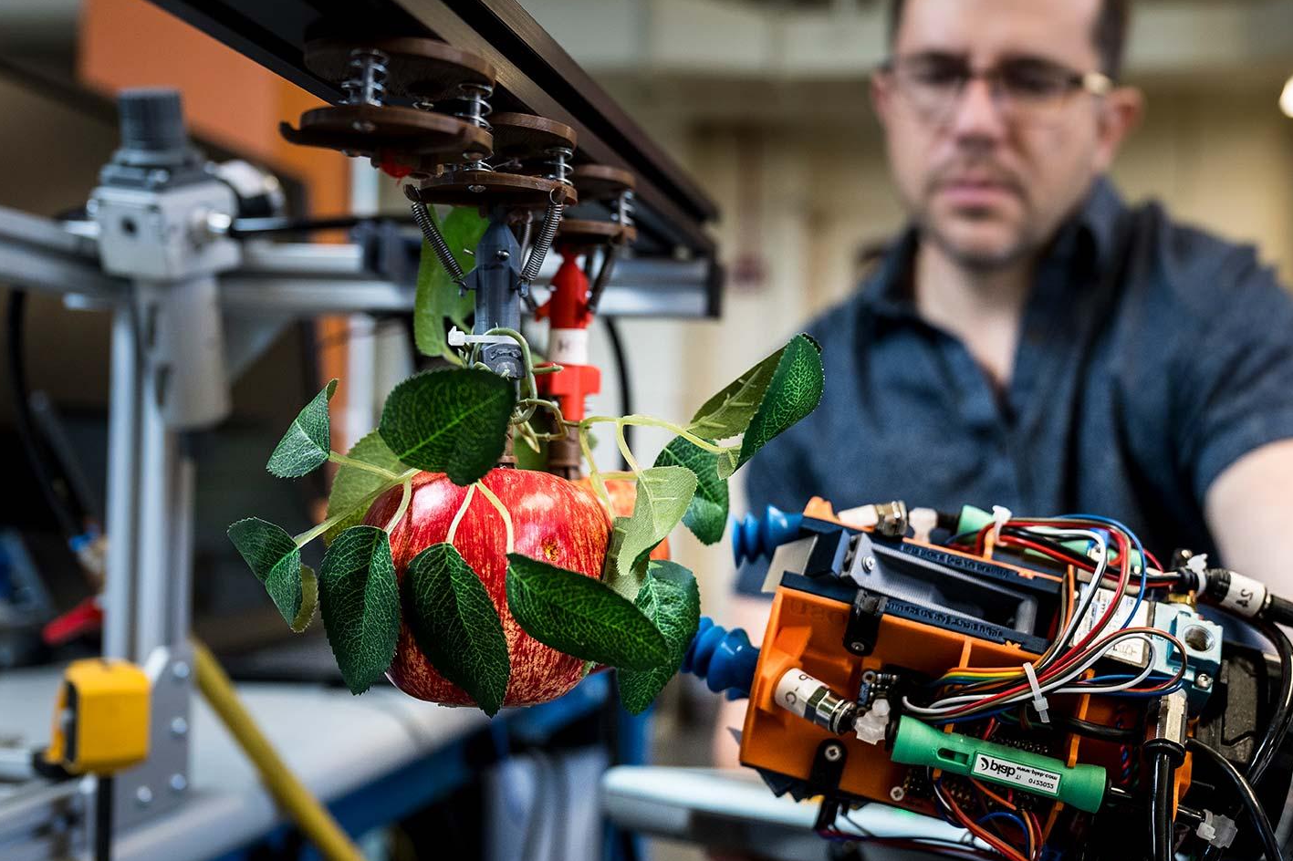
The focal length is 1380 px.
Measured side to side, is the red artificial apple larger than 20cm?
no

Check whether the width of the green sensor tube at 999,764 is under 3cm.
yes

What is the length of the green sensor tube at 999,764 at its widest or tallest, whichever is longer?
around 7.7cm

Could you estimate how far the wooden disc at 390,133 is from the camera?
Around 42.7cm.

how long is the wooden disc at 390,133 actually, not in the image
6.6cm.

